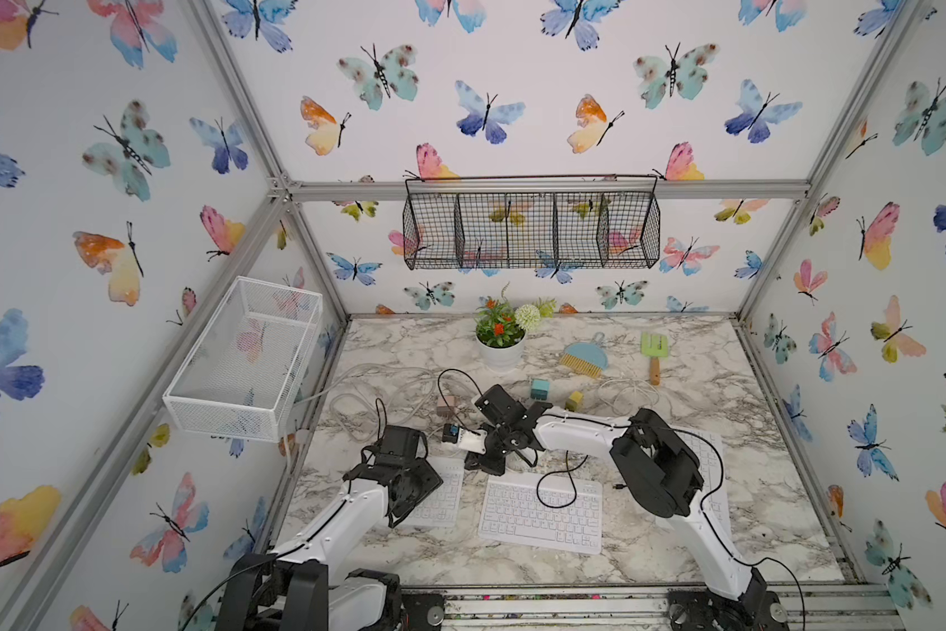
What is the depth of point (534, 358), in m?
1.14
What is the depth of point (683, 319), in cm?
122.9
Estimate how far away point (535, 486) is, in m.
0.90
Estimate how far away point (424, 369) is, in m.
1.12
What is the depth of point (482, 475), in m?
0.93
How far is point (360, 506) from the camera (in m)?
0.56
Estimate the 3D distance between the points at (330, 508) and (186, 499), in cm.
36.5
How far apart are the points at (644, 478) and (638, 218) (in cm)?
65.7
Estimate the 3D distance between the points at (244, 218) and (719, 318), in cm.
121.3
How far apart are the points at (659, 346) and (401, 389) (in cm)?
70.0
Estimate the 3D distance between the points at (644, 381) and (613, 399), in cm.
10.3
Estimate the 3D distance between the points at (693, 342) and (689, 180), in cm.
43.8
